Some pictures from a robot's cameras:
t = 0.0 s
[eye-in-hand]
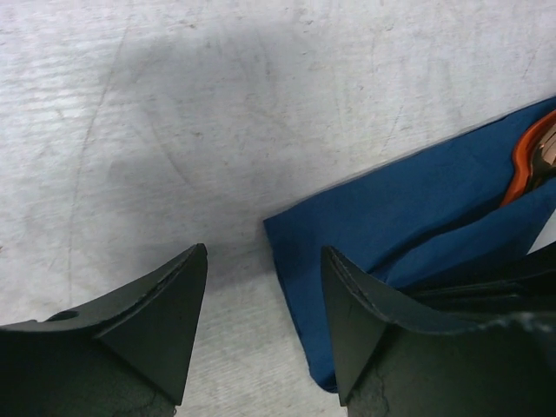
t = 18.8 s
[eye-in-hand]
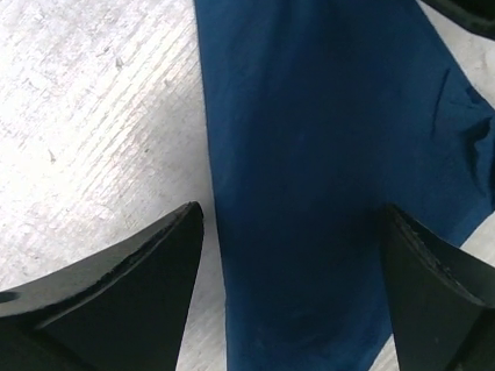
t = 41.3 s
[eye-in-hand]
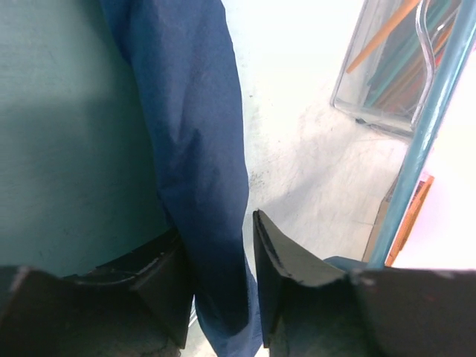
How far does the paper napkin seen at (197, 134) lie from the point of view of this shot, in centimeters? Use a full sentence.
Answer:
The photo places the paper napkin seen at (197, 134) at a depth of 9.7 cm.
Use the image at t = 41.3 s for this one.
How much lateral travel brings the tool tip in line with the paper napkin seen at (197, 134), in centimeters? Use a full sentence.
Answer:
The left/right displacement of the paper napkin seen at (197, 134) relative to the tool tip is 0.8 cm left.
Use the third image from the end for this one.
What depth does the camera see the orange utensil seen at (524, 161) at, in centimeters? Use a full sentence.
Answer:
The orange utensil seen at (524, 161) has a depth from the camera of 19.4 cm.
